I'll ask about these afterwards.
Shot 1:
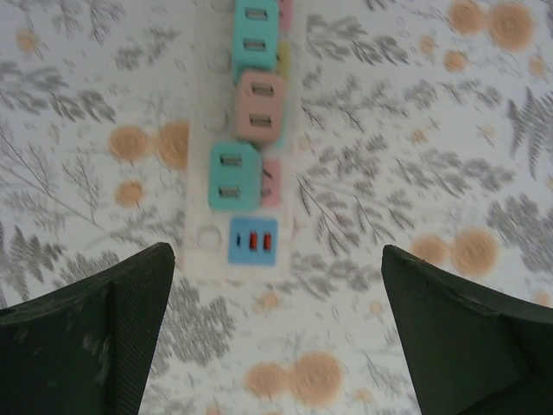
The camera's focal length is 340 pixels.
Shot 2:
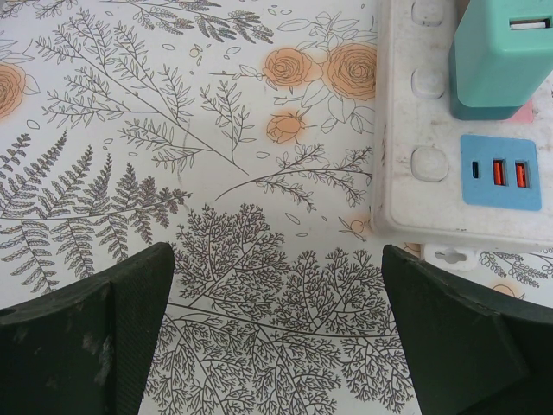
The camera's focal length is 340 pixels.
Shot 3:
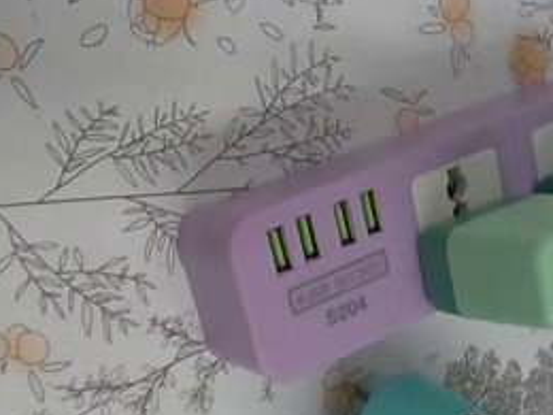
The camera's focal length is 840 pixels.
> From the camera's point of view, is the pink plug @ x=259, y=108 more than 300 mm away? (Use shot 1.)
No.
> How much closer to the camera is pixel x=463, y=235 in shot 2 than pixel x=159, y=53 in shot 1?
118 mm.
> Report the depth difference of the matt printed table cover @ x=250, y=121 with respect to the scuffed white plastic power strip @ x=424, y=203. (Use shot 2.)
About 45 mm.
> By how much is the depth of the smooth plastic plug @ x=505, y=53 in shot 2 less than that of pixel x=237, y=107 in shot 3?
135 mm.
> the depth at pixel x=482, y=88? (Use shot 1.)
About 285 mm.
